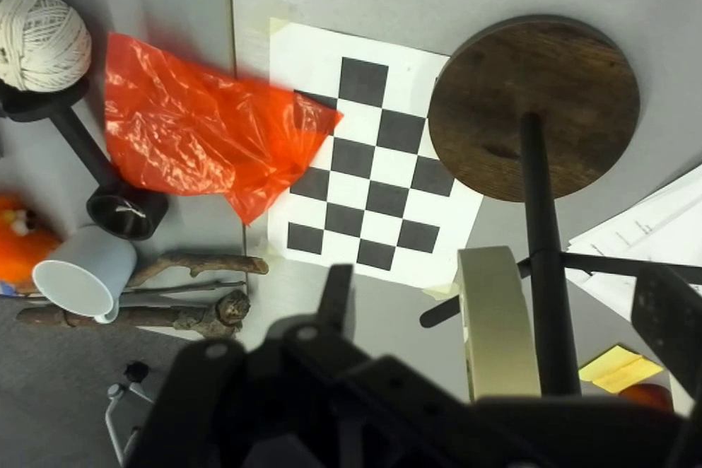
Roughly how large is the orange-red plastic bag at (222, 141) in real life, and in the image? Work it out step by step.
Actual span: about 18.4 cm
Endpoints: (105, 100), (305, 170)
Apparent span = sqrt((305 - 105)^2 + (170 - 100)^2) = 212 px
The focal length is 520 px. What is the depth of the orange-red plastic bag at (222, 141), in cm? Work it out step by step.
Depth = focal length * actual span / apparent span = 520 * 18.4 / 212 = 45.1 cm
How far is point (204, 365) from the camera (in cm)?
10.3
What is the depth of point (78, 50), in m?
0.43
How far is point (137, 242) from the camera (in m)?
0.61
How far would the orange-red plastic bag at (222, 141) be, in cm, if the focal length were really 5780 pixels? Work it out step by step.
Depth = focal length * actual span / apparent span = 5780 * 18.4 / 212 = 501.7 cm
